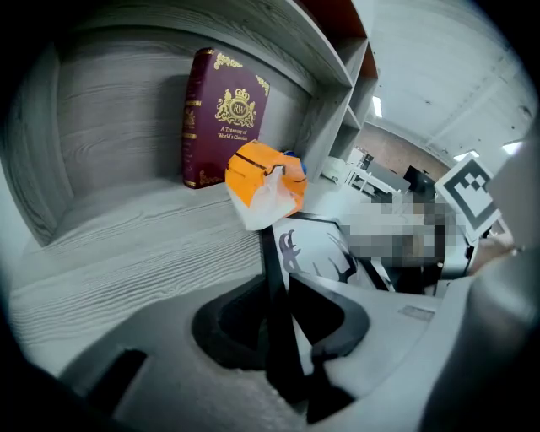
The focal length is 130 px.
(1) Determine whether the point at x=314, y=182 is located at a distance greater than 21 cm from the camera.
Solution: yes
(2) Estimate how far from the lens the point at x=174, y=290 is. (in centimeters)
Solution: 7.1 cm
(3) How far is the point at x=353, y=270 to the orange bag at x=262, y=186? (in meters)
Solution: 0.155 m
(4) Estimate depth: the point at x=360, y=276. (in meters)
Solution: 0.137 m
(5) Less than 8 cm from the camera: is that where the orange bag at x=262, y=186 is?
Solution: no
